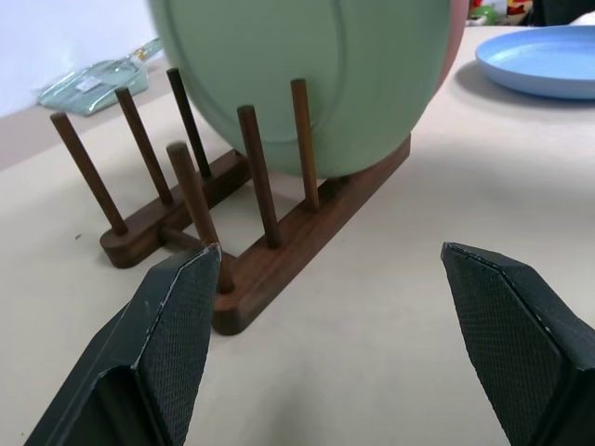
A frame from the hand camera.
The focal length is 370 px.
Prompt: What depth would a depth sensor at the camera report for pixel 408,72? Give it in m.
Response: roughly 0.177 meters

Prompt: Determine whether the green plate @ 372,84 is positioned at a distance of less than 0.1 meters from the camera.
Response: no

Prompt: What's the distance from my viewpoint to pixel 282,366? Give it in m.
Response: roughly 0.172 meters

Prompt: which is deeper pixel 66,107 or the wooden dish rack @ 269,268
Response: pixel 66,107

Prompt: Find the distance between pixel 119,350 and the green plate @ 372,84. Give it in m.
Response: roughly 0.164 meters

